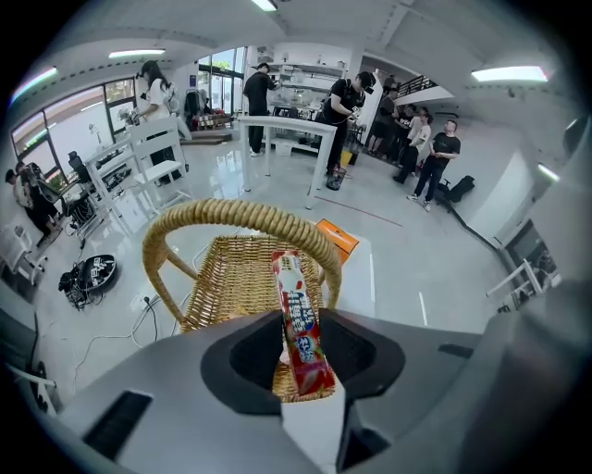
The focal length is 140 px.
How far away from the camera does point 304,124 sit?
86.5 centimetres

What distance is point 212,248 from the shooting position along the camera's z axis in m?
0.19

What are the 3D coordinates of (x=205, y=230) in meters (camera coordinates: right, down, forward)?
(-0.755, -0.076, 1.003)

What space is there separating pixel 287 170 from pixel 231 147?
5.895 feet

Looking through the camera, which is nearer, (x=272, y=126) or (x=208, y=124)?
(x=272, y=126)

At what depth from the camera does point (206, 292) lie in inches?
6.06

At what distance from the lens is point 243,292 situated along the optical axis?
0.18 meters

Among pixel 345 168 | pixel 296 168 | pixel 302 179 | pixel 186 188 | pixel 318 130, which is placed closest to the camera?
pixel 318 130

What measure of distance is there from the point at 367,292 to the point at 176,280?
1046 millimetres

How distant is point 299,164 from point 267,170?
2.661ft

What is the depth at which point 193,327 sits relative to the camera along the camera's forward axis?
12.0cm

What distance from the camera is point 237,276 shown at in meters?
0.19

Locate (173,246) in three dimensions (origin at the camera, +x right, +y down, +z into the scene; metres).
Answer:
(-0.960, 0.049, 0.850)

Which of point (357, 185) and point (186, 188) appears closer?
point (186, 188)

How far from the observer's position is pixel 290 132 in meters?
2.99

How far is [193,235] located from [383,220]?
76.63 inches

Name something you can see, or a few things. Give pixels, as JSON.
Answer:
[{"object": "long red snack packet", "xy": [299, 315]}]

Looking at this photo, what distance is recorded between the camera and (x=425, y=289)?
0.97 meters
